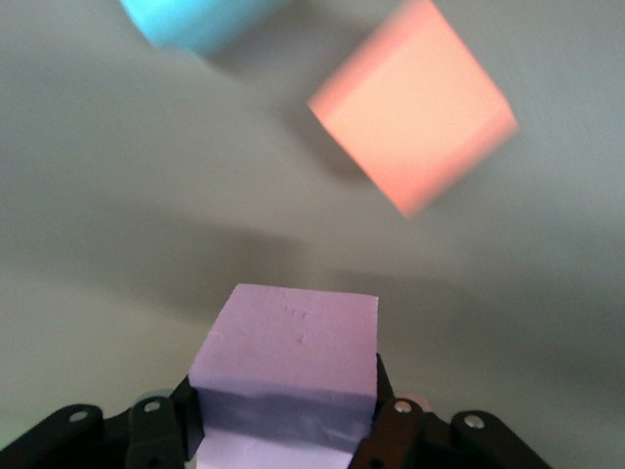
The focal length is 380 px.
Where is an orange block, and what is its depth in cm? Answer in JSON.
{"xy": [414, 117], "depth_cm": 15.4}
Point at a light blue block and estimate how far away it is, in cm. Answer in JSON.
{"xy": [199, 20], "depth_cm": 16.1}
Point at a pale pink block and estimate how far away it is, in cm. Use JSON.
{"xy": [294, 343], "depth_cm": 13.5}
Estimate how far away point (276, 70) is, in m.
0.206
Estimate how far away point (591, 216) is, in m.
0.226
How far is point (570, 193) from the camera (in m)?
0.222
